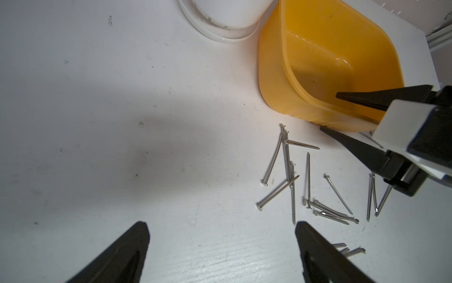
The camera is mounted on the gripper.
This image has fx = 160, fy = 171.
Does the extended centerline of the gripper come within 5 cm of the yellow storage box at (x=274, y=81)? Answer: No.
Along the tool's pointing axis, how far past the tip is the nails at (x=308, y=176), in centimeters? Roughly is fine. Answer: The forward distance from the fingertips along the tool axis to the nails at (x=308, y=176) is 12 cm.
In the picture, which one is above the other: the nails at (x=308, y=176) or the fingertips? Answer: The nails at (x=308, y=176) appears above the fingertips in the picture.
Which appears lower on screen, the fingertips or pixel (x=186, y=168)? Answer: In the photo, the fingertips appear lower than pixel (x=186, y=168).
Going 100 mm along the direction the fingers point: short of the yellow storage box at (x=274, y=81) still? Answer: Yes.
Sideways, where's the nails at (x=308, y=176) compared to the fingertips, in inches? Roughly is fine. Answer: Measured sideways from the fingers, the position of the nails at (x=308, y=176) is 5 in right.
